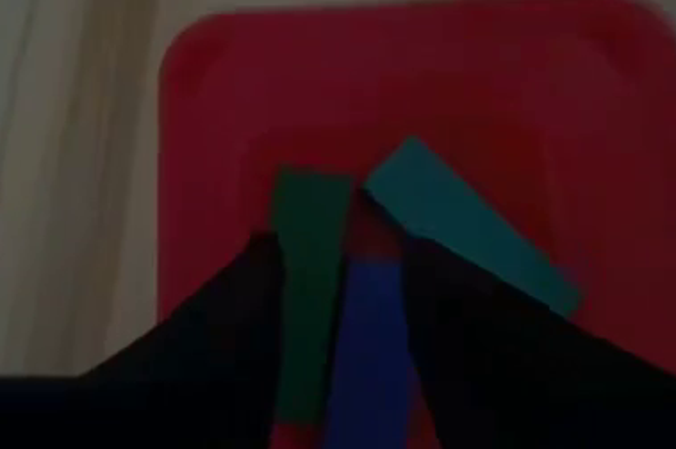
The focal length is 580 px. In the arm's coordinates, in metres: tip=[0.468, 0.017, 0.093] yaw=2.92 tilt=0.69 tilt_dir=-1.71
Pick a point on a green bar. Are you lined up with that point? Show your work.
Green bar: at (311, 243)
Going straight down, the gripper lands at: (346, 303)
Error right in the picture ≈ -0.011 m
Error up in the picture ≈ 0.019 m
Picture right, in the arm's axes = (cos(yaw), sin(yaw)) = (cos(2.92), sin(2.92)) = (-0.976, 0.220)
Picture up, in the arm's axes = (-sin(yaw), cos(yaw)) = (-0.220, -0.976)
Move = error right · picture right + error up · picture up = -0.011 · (-0.976, 0.220) + 0.019 · (-0.220, -0.976) = (0.007, -0.021) m
New position = tip + move = (0.468, 0.017) + (0.007, -0.021) = (0.475, -0.004) m
Length of the move = √(0.007² + (-0.021)²) = 0.022 m
Lined up (within 0.02 m)? 0.022 ≥ 0.02, so no
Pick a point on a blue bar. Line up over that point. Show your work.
Blue bar: at (368, 355)
Going straight down, the gripper lands at: (346, 303)
Error right in the picture ≈ 0.005 m
Error up in the picture ≈ -0.015 m
Picture right, in the arm's axes = (cos(yaw), sin(yaw)) = (cos(2.92), sin(2.92)) = (-0.976, 0.220)
Picture up, in the arm's axes = (-sin(yaw), cos(yaw)) = (-0.220, -0.976)
Move = error right · picture right + error up · picture up = 0.005 · (-0.976, 0.220) + (-0.015) · (-0.220, -0.976) = (-0.002, 0.016) m
New position = tip + move = (0.468, 0.017) + (-0.002, 0.016) = (0.466, 0.033) m
Length of the move = √((-0.002)² + 0.016²) = 0.016 m
Lined up to begin with (within 0.02 m)? 0.016 < 0.02, so yes
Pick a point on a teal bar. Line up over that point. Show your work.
Teal bar: at (461, 232)
Going straight down, the gripper lands at: (346, 303)
Error right in the picture ≈ 0.035 m
Error up in the picture ≈ 0.021 m
Picture right, in the arm's axes = (cos(yaw), sin(yaw)) = (cos(2.92), sin(2.92)) = (-0.976, 0.220)
Picture up, in the arm's axes = (-sin(yaw), cos(yaw)) = (-0.220, -0.976)
Move = error right · picture right + error up · picture up = 0.035 · (-0.976, 0.220) + 0.021 · (-0.220, -0.976) = (-0.039, -0.013) m
New position = tip + move = (0.468, 0.017) + (-0.039, -0.013) = (0.429, 0.004) m
Length of the move = √((-0.039)² + (-0.013)²) = 0.041 m
Lined up to begin with (within 0.02 m)? 0.041 ≥ 0.02, so no
